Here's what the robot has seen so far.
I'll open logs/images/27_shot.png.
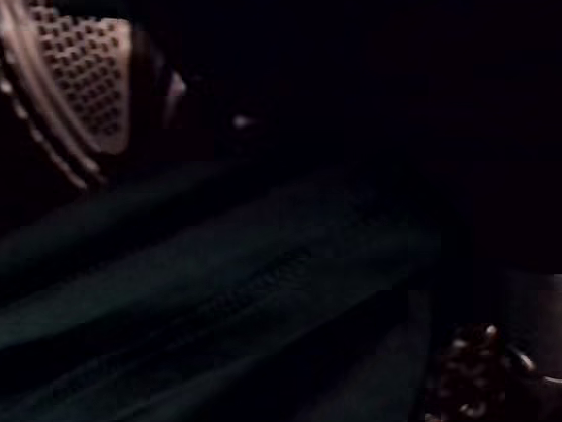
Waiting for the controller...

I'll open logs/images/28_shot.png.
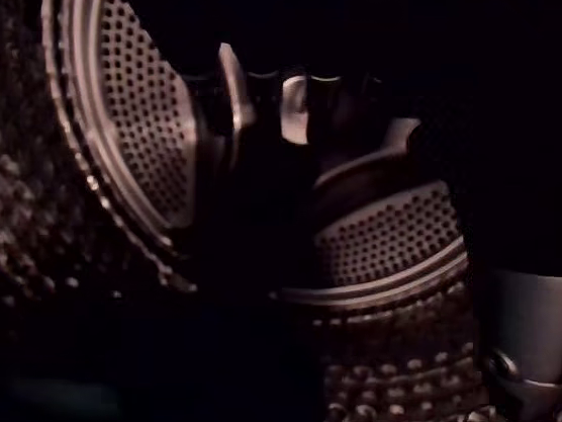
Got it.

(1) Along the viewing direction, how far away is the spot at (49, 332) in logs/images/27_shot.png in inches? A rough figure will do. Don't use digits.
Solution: Four inches.
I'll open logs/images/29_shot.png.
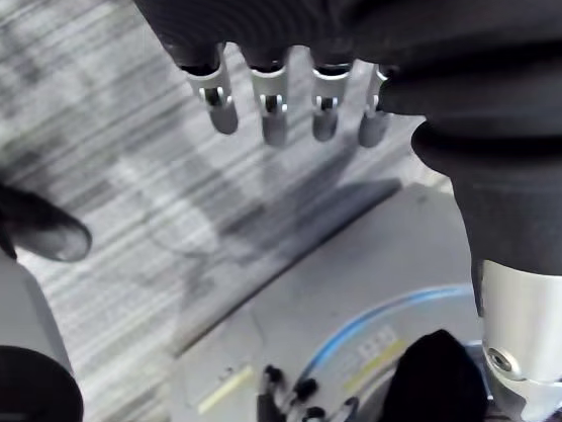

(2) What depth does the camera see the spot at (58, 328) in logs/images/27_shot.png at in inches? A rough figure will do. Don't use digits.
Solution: Four inches.
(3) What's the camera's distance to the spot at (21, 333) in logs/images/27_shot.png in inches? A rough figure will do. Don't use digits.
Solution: Four inches.
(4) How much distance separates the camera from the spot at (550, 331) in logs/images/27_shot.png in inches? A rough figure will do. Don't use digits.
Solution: Three inches.
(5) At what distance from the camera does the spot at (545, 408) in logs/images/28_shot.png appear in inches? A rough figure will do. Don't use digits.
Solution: Three inches.
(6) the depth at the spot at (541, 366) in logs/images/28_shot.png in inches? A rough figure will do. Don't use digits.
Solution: Three inches.
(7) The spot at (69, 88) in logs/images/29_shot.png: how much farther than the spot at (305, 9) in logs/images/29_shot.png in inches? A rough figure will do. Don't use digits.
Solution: Thirteen inches.
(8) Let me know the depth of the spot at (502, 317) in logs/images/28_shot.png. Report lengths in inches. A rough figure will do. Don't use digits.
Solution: Three inches.
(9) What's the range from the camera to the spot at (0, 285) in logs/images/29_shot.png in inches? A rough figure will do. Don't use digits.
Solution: Eight inches.
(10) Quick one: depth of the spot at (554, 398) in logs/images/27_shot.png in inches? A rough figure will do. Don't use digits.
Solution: Three inches.
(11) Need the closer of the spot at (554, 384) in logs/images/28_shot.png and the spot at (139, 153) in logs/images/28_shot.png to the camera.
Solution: The spot at (554, 384) in logs/images/28_shot.png.
